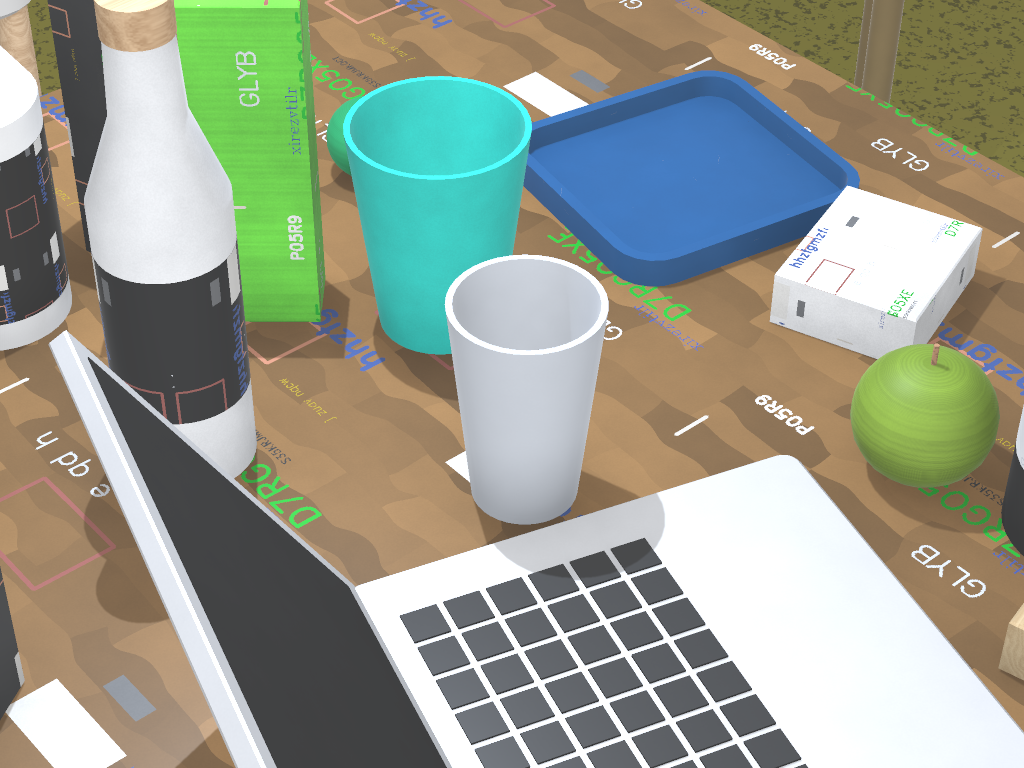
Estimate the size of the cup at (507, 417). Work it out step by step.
Actual size ≈ 11.6 cm
Edges: (491, 516), (535, 255)
Size in pixels = √((535 − 491)² + (516 − 255)²) = 265 px
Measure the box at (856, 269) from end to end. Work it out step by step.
Actual size ≈ 8.3 cm
Edges: (794, 250), (955, 301)
Size in pixels = √((955 − 794)² + (301 − 250)²) = 169 px
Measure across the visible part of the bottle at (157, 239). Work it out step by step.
Actual size ≈ 5.8 cm
Edges: (91, 246), (235, 231)
Size in pixels = √((235 − 91)² + (246 − 231)²) = 145 px
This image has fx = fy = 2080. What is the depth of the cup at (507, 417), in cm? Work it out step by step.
Distance = focal length × actual size / size in pixels = 2080 × 11.6 / 265 = 91.0 cm
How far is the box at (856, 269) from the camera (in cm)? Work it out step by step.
Distance = focal length × actual size / size in pixels = 2080 × 8.3 / 169 = 102.2 cm
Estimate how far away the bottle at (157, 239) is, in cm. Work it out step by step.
Distance = focal length × actual size / size in pixels = 2080 × 5.8 / 145 = 83.2 cm
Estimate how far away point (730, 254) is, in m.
1.040
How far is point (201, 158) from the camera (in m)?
0.826
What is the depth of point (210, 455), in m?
0.903
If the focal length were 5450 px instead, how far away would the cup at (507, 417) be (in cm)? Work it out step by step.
Distance = focal length × actual size / size in pixels = 5450 × 11.6 / 265 = 238.6 cm
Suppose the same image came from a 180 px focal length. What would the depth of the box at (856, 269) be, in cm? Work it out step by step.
Distance = focal length × actual size / size in pixels = 180 × 8.3 / 169 = 8.8 cm
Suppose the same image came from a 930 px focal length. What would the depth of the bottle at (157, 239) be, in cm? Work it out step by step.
Distance = focal length × actual size / size in pixels = 930 × 5.8 / 145 = 37.2 cm
